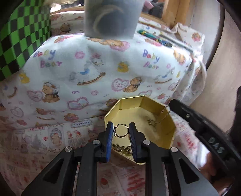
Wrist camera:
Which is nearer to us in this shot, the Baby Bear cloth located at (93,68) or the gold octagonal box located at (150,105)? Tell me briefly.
Closer: the Baby Bear cloth
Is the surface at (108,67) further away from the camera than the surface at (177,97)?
No
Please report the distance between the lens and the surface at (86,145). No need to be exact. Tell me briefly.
3 inches.
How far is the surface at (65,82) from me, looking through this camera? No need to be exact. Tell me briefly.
About 4 inches.
